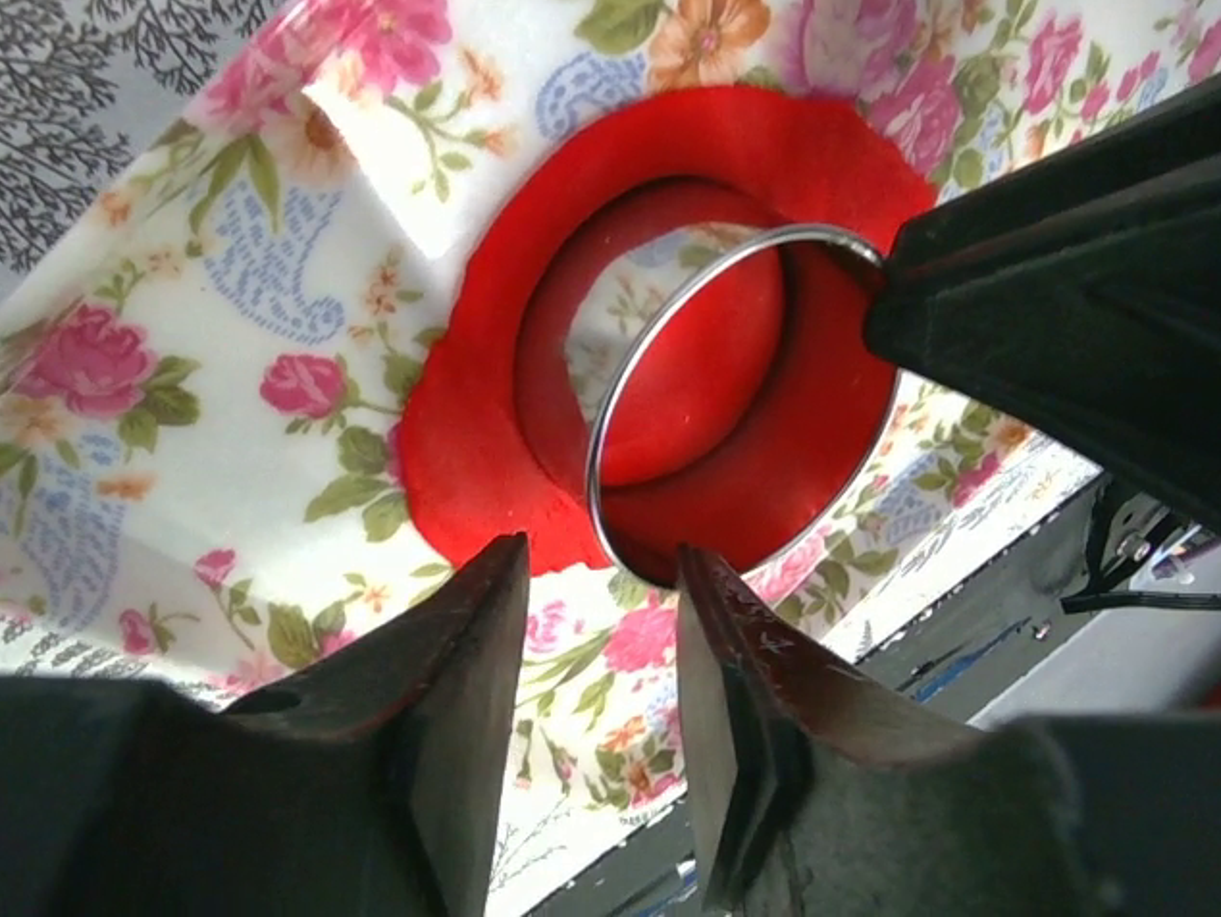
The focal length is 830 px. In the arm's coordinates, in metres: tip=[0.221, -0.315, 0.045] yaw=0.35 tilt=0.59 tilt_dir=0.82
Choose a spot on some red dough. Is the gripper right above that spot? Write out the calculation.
Red dough: at (780, 147)
Where the gripper would land: (527, 482)
Offset right in the image ≈ 0.056 m
Offset up in the image ≈ 0.060 m
Image right, in the arm's axes = (cos(yaw), sin(yaw)) = (cos(0.35), sin(0.35)) = (0.939, 0.343)
Image up, in the arm's axes = (-sin(yaw), cos(yaw)) = (-0.343, 0.939)
Move = offset right × image right + offset up × image up = 0.056 × (0.939, 0.343) + 0.060 × (-0.343, 0.939) = (0.032, 0.076) m
Target = tip + move = (0.221, -0.315) + (0.032, 0.076) = (0.253, -0.239) m
Distance to move = √(0.032² + 0.076²) = 0.082 m
Lined up (within 0.02 m)? 0.082 ≥ 0.02, so no
